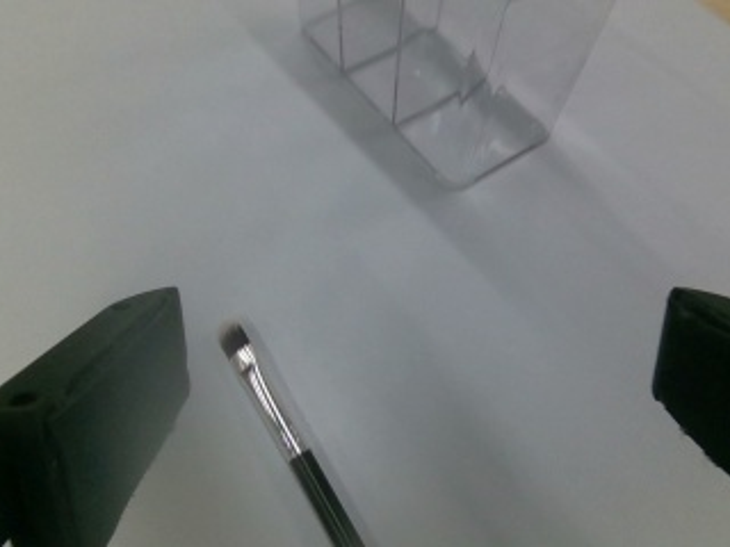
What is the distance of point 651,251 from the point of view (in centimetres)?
19.0

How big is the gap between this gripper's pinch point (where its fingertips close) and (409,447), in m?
0.066

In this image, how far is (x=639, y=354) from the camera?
0.170 m

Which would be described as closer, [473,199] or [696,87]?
[473,199]

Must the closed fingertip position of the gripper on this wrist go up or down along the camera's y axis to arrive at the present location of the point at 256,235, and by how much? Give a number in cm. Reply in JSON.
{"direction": "up", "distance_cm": 2.1}

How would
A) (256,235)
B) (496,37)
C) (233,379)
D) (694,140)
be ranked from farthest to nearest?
1. (694,140)
2. (256,235)
3. (233,379)
4. (496,37)

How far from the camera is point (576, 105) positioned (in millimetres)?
225

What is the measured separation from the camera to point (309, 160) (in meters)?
0.209

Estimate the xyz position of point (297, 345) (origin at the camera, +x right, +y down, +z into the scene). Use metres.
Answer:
(-0.023, 0.025, 0.172)

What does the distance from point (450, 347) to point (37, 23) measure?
0.257m

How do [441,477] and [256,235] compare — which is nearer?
[441,477]

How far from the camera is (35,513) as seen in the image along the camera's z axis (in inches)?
2.11

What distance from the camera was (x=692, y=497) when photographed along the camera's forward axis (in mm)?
149

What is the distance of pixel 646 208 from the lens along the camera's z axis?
19.9 cm

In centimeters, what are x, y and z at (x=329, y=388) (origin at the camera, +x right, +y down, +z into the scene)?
(-1.2, 3.8, 16.5)

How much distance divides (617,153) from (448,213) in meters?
0.082

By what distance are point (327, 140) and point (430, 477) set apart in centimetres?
14.1

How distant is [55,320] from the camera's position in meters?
0.176

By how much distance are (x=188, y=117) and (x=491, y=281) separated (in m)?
0.149

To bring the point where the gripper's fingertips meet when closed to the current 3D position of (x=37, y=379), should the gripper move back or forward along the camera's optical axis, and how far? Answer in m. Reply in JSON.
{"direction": "back", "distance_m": 0.056}

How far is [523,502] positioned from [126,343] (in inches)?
5.09

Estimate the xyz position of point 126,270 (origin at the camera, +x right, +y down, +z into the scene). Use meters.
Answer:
(-0.088, -0.001, 0.185)

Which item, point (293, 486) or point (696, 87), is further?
point (696, 87)

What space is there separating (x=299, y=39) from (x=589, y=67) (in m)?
0.142

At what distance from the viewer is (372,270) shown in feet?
0.609

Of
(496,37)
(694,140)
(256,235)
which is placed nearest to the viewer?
(496,37)

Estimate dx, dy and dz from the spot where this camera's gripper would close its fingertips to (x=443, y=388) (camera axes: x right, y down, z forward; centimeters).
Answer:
(1.6, 3.2, 5.3)
